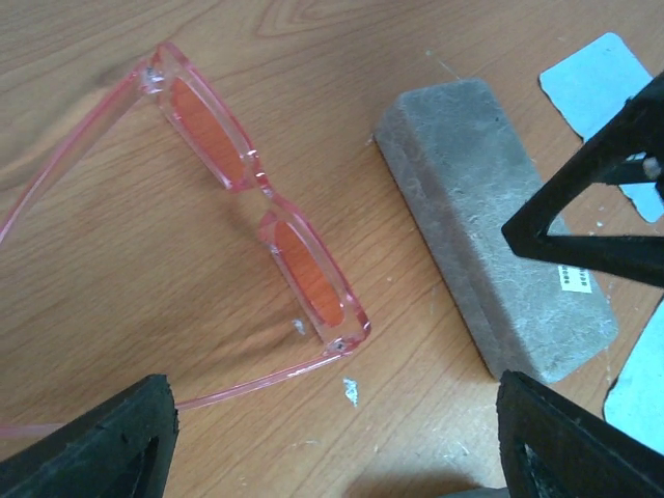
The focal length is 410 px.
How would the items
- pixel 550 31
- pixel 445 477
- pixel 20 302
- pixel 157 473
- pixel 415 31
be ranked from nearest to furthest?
pixel 157 473, pixel 20 302, pixel 445 477, pixel 415 31, pixel 550 31

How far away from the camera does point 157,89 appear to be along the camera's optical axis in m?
0.180

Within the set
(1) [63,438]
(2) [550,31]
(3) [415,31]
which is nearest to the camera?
(1) [63,438]

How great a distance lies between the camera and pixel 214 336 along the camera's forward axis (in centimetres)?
17.5

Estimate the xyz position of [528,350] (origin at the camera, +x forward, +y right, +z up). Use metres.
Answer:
(0.185, 0.092, -0.046)

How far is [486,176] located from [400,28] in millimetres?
133

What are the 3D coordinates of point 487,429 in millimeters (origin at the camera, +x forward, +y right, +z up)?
(205, 81, -91)

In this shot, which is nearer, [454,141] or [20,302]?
[20,302]

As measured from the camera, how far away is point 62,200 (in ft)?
0.563

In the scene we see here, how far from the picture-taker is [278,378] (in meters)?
0.178

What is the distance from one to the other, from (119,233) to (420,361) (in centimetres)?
15.3

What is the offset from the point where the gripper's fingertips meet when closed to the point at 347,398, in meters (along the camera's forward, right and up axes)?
(0.091, 0.007, -0.033)

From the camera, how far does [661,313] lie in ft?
0.890

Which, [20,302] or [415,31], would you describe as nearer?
[20,302]

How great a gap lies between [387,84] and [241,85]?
0.302 feet

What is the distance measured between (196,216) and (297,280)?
56mm

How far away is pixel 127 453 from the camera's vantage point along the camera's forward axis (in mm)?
75

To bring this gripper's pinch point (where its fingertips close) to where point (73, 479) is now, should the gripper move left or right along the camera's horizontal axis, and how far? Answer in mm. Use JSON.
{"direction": "left", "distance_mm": 40}

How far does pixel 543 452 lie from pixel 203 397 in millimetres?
132

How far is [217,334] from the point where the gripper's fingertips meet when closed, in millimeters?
95

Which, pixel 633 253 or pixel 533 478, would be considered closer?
pixel 533 478

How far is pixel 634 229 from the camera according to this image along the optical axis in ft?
0.950

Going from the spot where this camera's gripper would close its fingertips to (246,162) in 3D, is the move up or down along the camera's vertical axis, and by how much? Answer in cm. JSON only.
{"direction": "up", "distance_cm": 7.1}

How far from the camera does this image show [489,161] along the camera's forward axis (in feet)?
0.695

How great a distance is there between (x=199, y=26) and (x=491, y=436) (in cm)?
26.6

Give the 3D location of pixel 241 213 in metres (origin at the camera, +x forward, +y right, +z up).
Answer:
(0.196, -0.042, 0.018)

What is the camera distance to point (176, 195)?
188 mm
